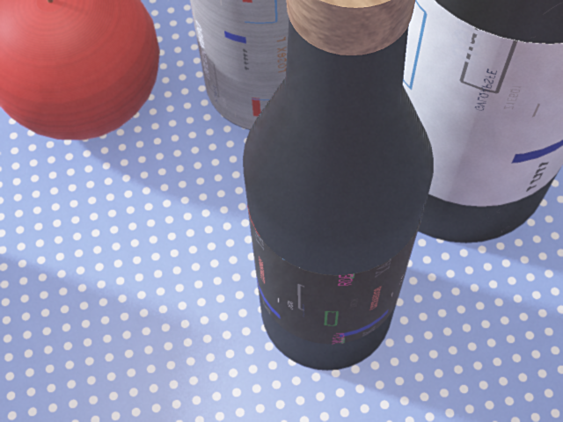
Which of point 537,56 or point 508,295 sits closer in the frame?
point 537,56

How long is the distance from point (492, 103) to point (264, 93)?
0.129m

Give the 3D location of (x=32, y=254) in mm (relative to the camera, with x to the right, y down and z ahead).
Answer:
(-118, 21, 414)

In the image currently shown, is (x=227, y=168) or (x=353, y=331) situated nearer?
(x=353, y=331)

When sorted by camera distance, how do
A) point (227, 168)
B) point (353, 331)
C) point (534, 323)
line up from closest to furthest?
point (353, 331) → point (534, 323) → point (227, 168)

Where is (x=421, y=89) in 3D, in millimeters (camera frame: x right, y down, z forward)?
(52, -45, 322)

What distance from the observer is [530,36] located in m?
0.270

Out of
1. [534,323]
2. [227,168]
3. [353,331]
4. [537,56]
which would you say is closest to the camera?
[537,56]

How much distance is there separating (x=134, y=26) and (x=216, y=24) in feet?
0.155

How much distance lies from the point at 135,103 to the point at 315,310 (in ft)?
0.488

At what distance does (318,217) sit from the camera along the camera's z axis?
10.04 inches

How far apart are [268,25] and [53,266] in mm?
153

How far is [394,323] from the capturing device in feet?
1.298

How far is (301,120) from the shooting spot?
0.234 m

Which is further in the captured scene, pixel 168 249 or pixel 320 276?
pixel 168 249

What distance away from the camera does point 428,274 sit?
15.96 inches

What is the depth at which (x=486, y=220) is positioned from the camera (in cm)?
39.0

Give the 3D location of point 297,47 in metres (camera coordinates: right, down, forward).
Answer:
(0.004, -0.039, 0.210)

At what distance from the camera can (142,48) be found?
15.65 inches

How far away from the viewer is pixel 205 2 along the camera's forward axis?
36.0 centimetres

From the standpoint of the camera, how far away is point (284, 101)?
24.0 centimetres

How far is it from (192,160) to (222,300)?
7.5 centimetres

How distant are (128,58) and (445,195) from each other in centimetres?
15.2
